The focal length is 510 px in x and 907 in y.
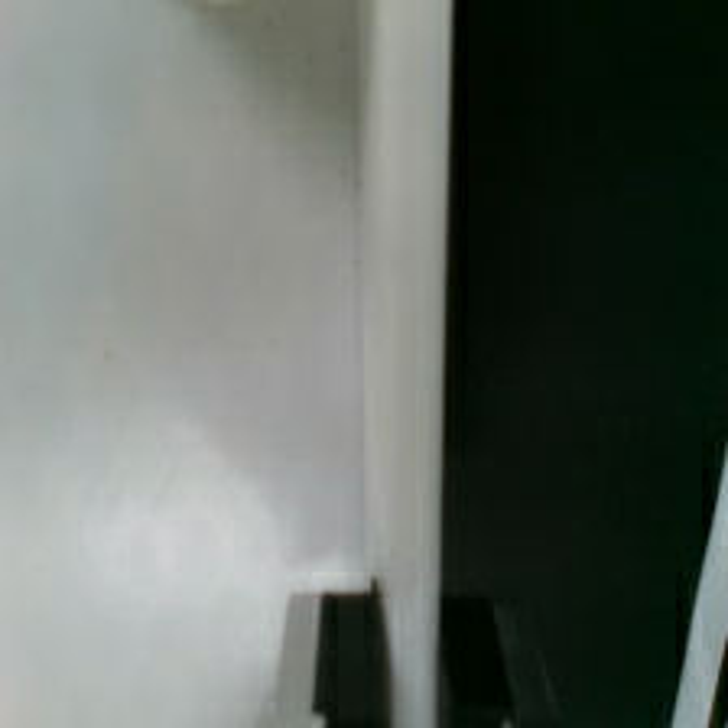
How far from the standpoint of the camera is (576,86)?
0.354ft

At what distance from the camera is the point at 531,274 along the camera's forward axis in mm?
114
